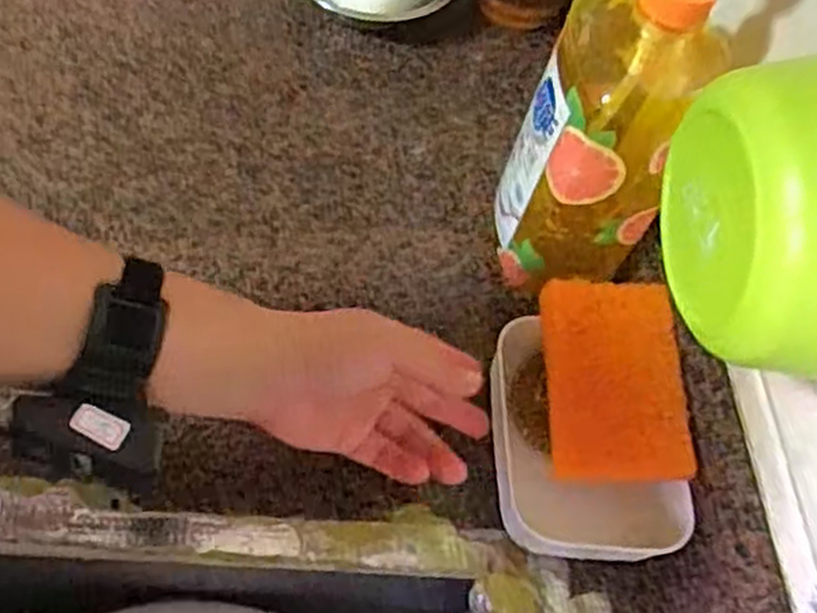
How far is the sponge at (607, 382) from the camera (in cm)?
51.9
